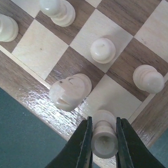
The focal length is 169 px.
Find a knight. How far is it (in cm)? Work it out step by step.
Position in the image: (69, 90)
Opposite edges: (61, 79), (81, 101)
Size in pixels = √((81 − 61)² + (101 − 79)²) = 30 px
Physical size ≈ 1.5 cm
Depth = focal length × physical size / size in pixels = 169 × 1.5 / 30 = 8.4 cm
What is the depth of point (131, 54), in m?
0.108
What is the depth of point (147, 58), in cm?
10.7
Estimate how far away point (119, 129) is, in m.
0.076
